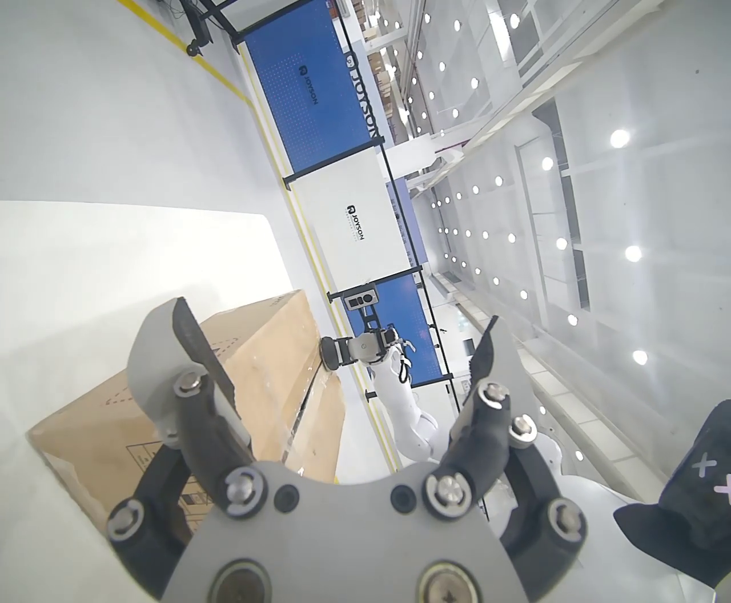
> When you look at this picture and think about how far things are from the camera, which would you say is nearer, point (153, 154) or point (282, 29)?
Point (153, 154).
> i need the depth for point (498, 204)
Use metres.
Roughly 5.58 m.
> Judging by depth only, is point (510, 385) nearer to the viewer than point (510, 89)?
Yep.
> Work out whether point (368, 281) or point (590, 316) is the more distant one.
Point (590, 316).
> What's the distance between point (368, 281) and point (590, 316), in metres?
Roughly 3.84 m.
> Length of the straight line joining point (498, 204) and point (153, 154), in metres?
Roughly 6.08 m.
